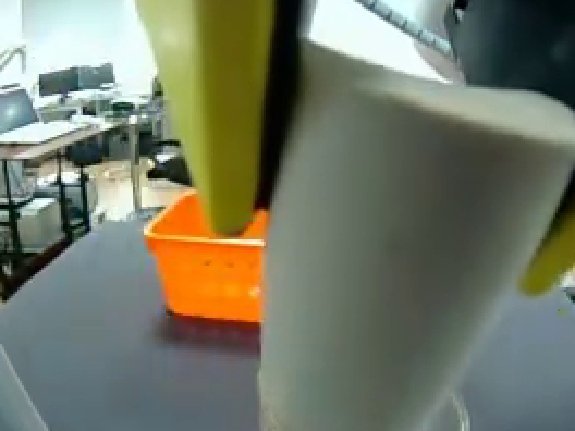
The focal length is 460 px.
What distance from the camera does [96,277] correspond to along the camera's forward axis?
1.682ft

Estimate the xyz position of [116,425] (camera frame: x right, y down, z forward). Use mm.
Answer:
(-124, 147, 291)

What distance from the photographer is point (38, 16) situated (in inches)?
202.49

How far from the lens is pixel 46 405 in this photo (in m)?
0.303

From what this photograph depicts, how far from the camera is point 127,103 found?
7.753 feet

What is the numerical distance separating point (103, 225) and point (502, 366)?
0.587 metres

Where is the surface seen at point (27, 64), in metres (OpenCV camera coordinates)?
(-1.795, -1.198, 2.829)

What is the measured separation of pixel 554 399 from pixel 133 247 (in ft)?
1.747

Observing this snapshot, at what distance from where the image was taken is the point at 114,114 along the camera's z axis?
2.338 meters

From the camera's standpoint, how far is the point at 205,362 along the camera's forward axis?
371 mm

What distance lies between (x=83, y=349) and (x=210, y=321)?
0.125 meters

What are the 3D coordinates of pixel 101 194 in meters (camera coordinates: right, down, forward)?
(-1.461, -0.216, 3.484)

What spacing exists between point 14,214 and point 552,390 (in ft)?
6.701

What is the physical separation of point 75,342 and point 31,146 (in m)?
1.662

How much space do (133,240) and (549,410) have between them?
551mm

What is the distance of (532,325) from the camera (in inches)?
18.44

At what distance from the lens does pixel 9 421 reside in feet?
0.602

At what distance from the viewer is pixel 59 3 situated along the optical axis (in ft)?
16.676
